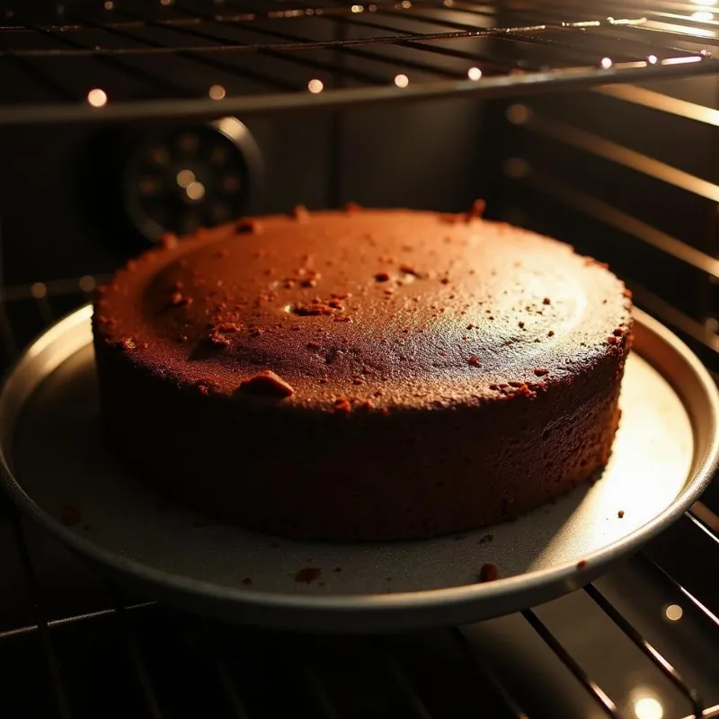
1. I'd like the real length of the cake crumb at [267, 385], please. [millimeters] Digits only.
21
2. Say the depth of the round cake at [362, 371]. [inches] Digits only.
23.5
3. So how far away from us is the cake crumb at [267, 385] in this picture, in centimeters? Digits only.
58.1
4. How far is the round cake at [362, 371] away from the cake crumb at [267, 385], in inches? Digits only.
1.7
